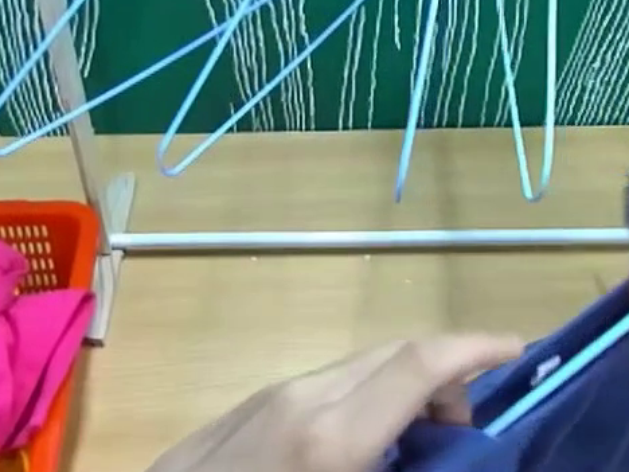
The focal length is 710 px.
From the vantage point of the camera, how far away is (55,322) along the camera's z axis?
1.651 ft

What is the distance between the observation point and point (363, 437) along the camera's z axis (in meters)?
0.227

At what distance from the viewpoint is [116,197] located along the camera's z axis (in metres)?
0.758

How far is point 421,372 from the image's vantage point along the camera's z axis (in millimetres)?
238

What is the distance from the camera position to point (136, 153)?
2.629ft
